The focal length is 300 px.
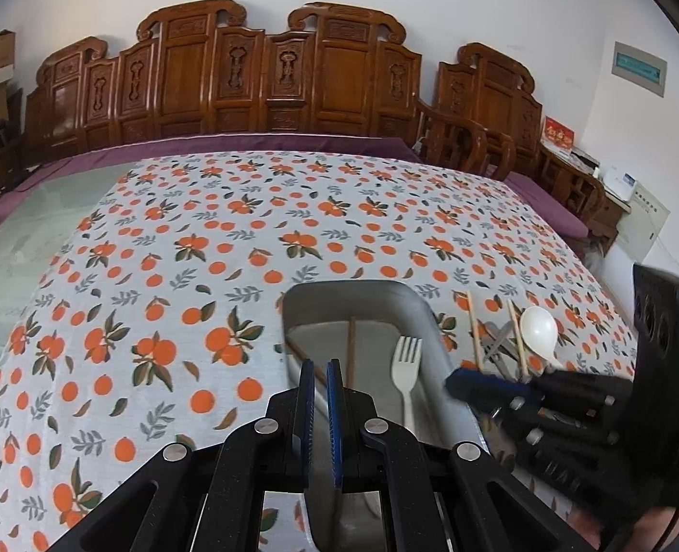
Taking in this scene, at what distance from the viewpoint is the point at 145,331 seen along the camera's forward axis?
0.782 feet

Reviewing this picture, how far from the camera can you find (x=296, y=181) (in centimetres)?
51.2

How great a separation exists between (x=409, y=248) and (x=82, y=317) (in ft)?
1.39

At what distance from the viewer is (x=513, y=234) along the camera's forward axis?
1.675 ft

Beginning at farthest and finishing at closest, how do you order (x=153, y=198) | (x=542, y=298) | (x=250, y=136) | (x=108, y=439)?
1. (x=250, y=136)
2. (x=153, y=198)
3. (x=542, y=298)
4. (x=108, y=439)

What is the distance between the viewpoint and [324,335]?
269 millimetres

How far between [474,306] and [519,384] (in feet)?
0.65

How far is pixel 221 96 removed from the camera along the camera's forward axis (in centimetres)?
103.0

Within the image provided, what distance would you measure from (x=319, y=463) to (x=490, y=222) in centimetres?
52.4

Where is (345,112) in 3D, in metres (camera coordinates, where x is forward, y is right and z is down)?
(1.160, 0.037, -0.717)

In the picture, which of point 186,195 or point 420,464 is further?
point 186,195

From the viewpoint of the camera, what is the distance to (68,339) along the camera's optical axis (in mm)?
207

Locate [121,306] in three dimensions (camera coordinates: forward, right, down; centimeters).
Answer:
(25.4, -23.3, 2.9)

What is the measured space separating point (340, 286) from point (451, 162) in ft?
2.85

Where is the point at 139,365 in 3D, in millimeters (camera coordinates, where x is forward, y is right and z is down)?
(211, -178, 77)

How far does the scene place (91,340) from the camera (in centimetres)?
21.4

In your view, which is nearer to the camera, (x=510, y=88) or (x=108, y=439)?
(x=108, y=439)

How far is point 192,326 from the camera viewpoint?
0.832ft

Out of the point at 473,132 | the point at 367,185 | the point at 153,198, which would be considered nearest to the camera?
the point at 153,198

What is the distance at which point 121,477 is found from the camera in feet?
0.45

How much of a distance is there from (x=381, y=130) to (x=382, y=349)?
1.21m

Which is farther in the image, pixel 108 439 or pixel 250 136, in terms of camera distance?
pixel 250 136

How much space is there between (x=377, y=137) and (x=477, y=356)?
1.19 metres
